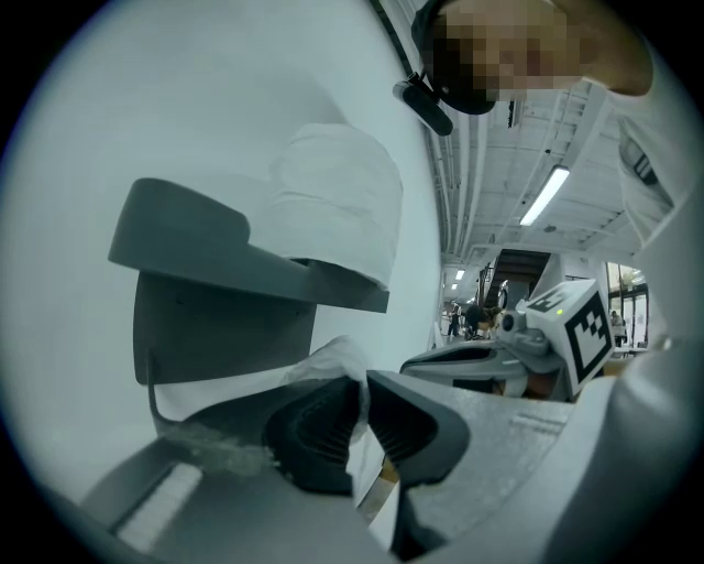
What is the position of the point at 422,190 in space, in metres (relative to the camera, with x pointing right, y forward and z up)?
(0.423, 0.904, 0.581)

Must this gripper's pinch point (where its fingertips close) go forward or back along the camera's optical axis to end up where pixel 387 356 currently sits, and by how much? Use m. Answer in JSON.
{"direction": "forward", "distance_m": 0.391}

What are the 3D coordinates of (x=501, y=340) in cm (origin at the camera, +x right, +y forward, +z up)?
(15.1, 13.3, -5.8)

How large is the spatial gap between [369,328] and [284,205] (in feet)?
1.028

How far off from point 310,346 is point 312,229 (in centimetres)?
16.8

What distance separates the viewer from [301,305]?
0.584ft

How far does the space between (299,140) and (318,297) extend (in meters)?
0.095

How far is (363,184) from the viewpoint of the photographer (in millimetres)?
82

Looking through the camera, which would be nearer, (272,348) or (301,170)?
(301,170)

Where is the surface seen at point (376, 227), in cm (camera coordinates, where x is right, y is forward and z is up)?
(1.1, 8.2, 2.9)

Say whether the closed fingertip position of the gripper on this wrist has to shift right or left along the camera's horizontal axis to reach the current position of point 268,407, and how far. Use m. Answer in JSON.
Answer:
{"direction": "left", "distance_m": 0.042}

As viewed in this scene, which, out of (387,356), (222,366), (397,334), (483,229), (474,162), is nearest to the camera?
(222,366)

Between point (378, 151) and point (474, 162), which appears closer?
point (378, 151)

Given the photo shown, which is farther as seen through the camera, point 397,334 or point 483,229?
point 483,229

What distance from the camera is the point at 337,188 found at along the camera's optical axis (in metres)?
0.076

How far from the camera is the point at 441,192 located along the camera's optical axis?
70.60 inches

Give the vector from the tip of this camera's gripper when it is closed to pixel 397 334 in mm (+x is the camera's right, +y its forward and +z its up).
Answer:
(147, 462, -126)

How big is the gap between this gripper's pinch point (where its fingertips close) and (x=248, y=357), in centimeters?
10.3

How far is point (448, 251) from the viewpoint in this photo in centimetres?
351.0

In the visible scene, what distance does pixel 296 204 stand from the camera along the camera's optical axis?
72mm

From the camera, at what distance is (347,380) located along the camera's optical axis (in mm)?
86

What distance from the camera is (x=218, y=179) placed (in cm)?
9.1

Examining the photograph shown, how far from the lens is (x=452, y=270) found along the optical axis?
4.421 m

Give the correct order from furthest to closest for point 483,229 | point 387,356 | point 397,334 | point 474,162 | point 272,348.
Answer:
point 483,229 → point 474,162 → point 397,334 → point 387,356 → point 272,348

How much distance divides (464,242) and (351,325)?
3623mm

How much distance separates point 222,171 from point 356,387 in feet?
0.586

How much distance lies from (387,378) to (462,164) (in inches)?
79.18
